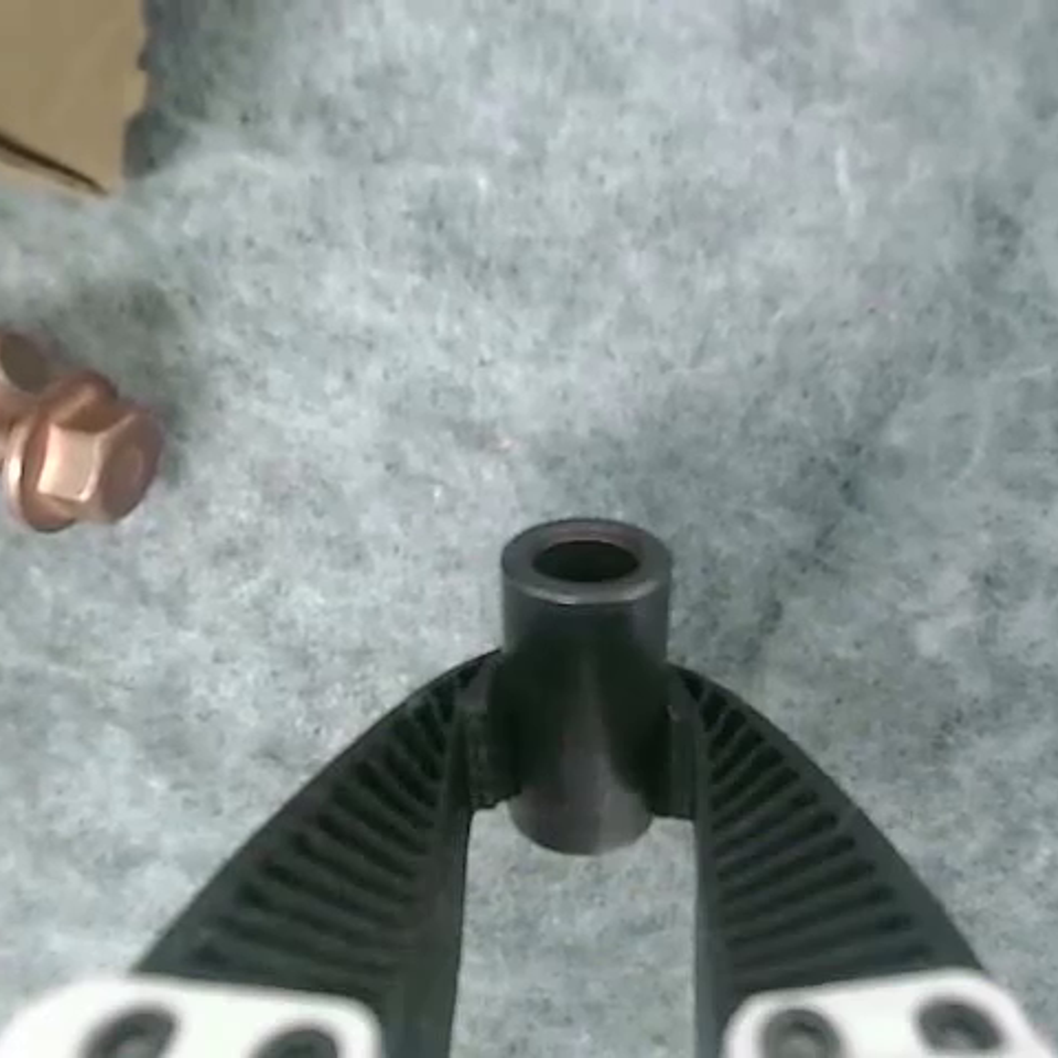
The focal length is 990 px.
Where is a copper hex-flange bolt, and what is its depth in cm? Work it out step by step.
Position in the image: (78, 461)
Endpoints: (33, 411), (91, 520)
Apparent size = √((91 - 33)² + (520 - 411)²) = 123 px
True size ≈ 1.4 cm
Distance = focal length × true size / apparent size = 990 × 1.4 / 123 = 11.3 cm
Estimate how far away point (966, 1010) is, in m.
0.074
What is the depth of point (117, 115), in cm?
12.0
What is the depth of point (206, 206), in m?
0.129
